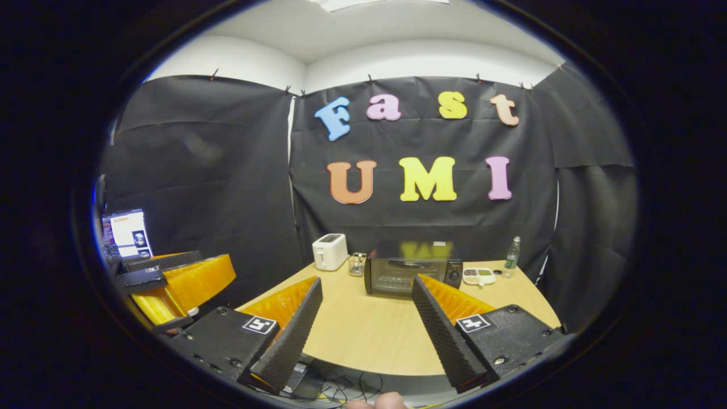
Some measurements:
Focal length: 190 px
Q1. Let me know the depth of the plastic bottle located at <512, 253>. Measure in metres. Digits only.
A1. 0.594

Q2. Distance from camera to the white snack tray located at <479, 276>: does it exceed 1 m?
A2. no

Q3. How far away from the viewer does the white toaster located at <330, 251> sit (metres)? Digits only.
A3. 0.848

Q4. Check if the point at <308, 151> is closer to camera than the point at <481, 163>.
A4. no

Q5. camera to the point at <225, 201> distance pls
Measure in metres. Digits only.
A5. 0.915

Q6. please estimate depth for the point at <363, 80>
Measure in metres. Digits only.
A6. 1.083

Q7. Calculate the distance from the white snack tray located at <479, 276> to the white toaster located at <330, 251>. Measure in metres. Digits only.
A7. 0.716

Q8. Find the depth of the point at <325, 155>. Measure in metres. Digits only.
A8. 1.174

